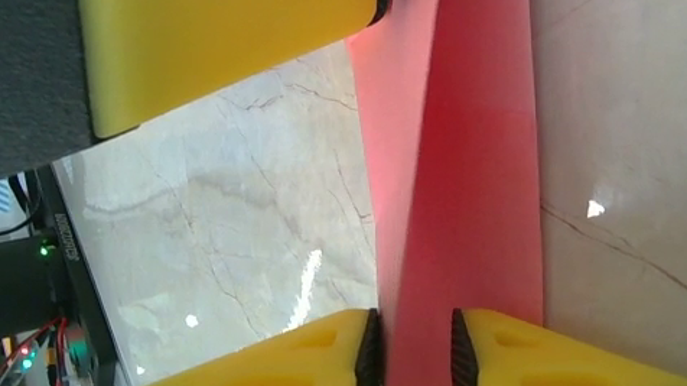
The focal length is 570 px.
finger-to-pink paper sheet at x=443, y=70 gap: 4.4 cm.
